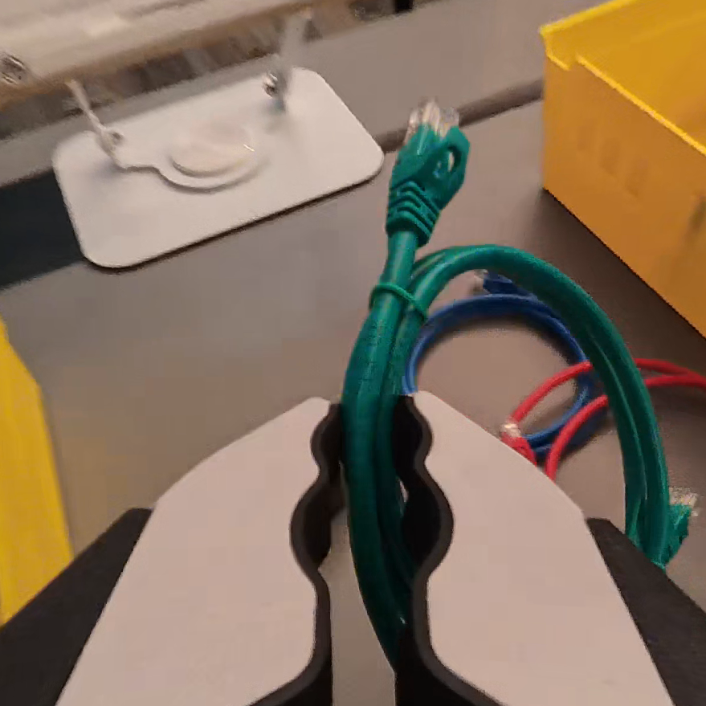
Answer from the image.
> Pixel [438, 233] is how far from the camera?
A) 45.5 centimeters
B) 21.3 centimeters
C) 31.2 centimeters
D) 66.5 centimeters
A
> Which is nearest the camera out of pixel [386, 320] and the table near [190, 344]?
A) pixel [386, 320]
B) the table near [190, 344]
A
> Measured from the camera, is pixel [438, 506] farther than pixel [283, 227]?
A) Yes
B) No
B
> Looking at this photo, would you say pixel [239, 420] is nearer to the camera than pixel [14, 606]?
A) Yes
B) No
B
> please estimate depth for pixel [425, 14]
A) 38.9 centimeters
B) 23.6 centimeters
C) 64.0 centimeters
C
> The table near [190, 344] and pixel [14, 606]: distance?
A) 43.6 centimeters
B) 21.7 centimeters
B
